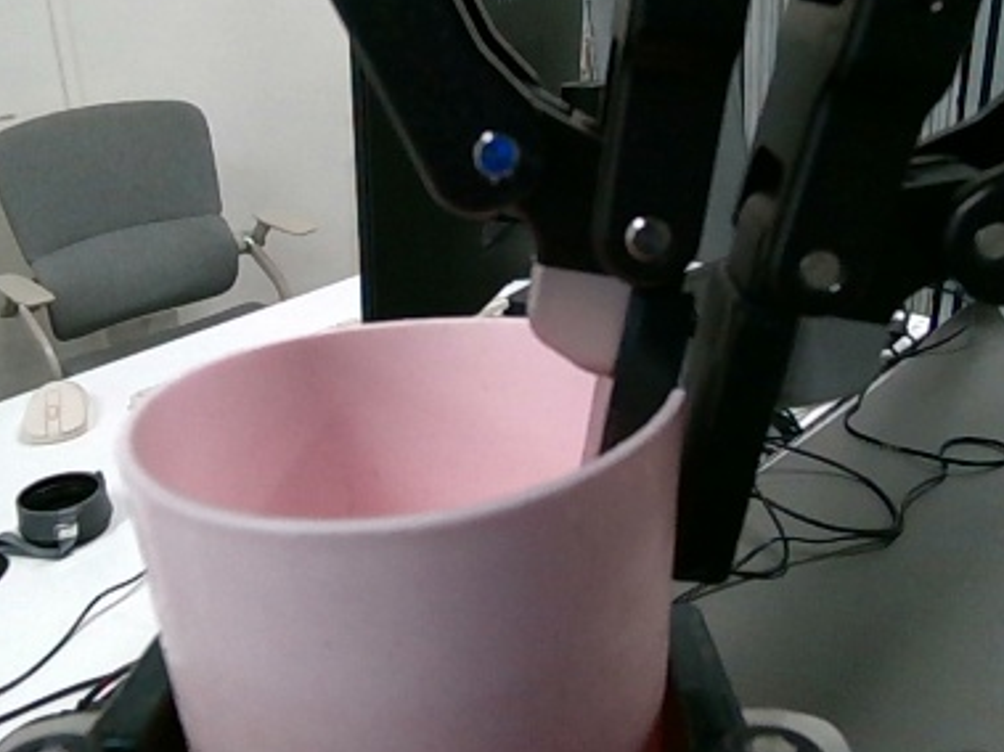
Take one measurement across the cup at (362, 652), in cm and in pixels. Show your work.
True size ≈ 5.7 cm
Endpoints: (177, 697), (669, 579)
Size in pixels = sqrt((669 - 177)^2 + (697 - 579)^2) = 506 px
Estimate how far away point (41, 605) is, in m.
0.785
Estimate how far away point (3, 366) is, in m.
2.175
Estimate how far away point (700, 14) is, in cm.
10.6
